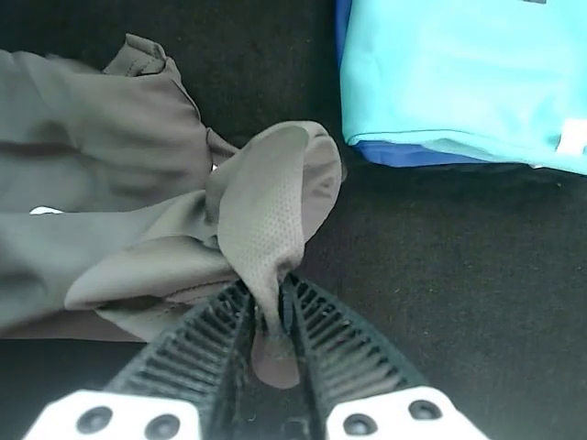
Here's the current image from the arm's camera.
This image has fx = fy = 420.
The spot at pixel [217, 98] appears at a camera distance of 0.256 meters.
The spot at pixel [399, 126] appears at a camera distance of 0.203 meters.
The spot at pixel [446, 115] appears at a camera distance of 0.203 meters.
The spot at pixel [575, 101] appears at a camera distance of 0.215 meters.
